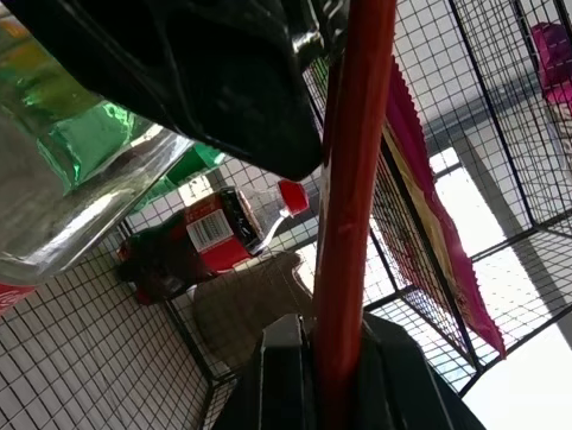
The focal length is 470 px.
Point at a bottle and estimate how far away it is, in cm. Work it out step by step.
Pixel: (227, 228)
Opposite edges: (125, 281), (303, 188)
Size in pixels = sqrt((303 - 125)**2 + (281 - 188)**2) = 201 px
True size ~ 15.3 cm
Distance from the camera = focal length * true size / size in pixels = 470 * 15.3 / 201 = 35.8 cm
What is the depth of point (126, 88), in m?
0.065
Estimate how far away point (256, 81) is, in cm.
7.0
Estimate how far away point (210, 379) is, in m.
0.436
